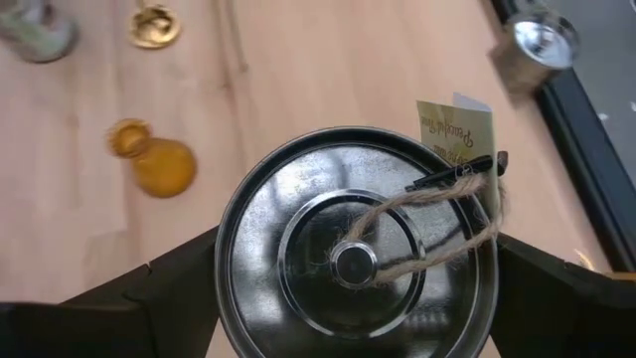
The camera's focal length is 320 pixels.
Distance from the claw tips to the silver-grey can-shaped candle stick holder near column 359, row 248 is estimated at 2.5 centimeters.
